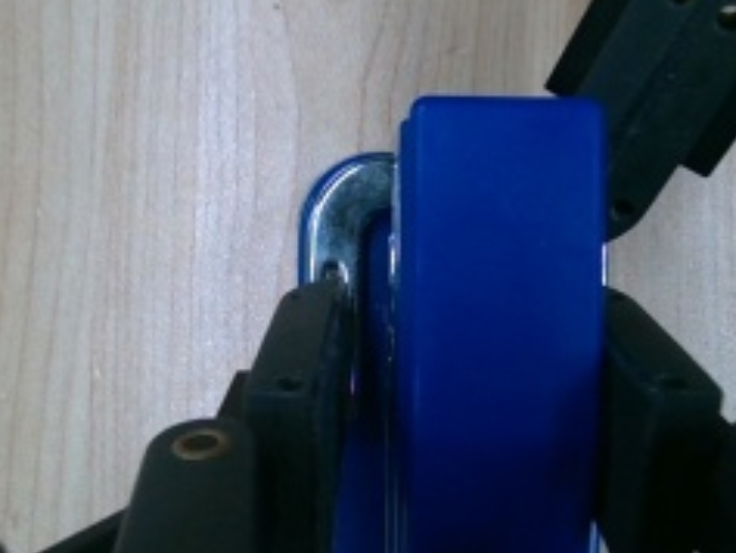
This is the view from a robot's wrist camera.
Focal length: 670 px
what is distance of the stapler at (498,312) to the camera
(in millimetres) That's 69 millimetres.
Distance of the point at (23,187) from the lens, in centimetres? About 13.2 centimetres from the camera.
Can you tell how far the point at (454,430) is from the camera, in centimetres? Around 6.9 centimetres.
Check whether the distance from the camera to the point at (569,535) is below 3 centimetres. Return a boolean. False
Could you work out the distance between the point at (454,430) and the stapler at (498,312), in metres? 0.013 metres or so.
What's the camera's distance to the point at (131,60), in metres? Approximately 0.135 metres.
